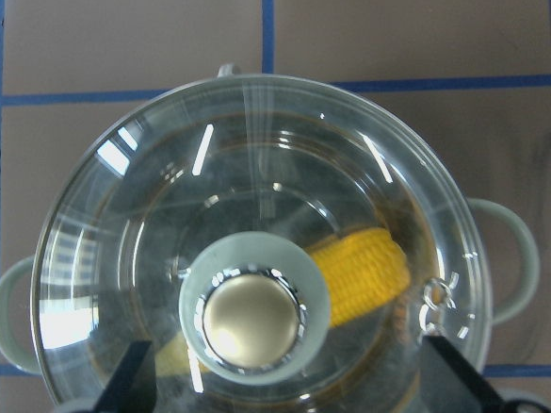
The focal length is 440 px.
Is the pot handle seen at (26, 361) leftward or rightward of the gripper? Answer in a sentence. With respect to the fingers, the pot handle seen at (26, 361) is located on the left.
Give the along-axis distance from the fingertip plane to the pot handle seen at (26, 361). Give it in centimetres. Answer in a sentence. The approach depth from the fingertips to the pot handle seen at (26, 361) is about 8.6 cm.
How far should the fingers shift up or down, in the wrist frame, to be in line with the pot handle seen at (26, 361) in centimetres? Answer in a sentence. In the gripper's own frame, the pot handle seen at (26, 361)'s up/down displacement from the approach line is 5.0 cm down.
